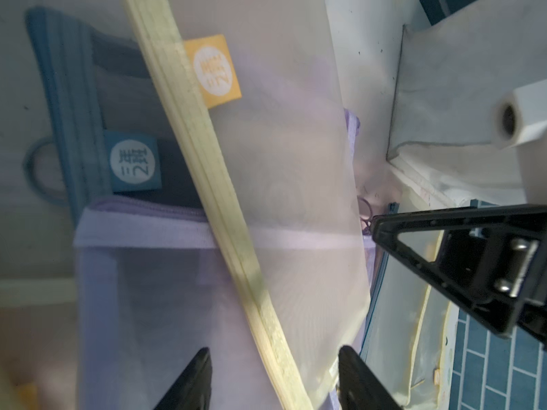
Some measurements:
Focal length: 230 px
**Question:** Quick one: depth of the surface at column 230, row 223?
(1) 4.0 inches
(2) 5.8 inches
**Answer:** 1

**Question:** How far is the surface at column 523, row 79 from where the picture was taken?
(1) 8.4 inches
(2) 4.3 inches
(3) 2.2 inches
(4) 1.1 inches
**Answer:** 1

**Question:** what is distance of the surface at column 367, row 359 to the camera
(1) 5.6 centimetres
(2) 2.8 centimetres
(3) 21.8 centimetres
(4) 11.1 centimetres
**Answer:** 3

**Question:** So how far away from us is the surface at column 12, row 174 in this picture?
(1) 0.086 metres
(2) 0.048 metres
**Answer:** 1

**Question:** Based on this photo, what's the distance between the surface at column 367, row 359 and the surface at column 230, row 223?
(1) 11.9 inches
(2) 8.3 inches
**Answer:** 2

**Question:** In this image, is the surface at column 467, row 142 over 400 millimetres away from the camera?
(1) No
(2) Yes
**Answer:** 1

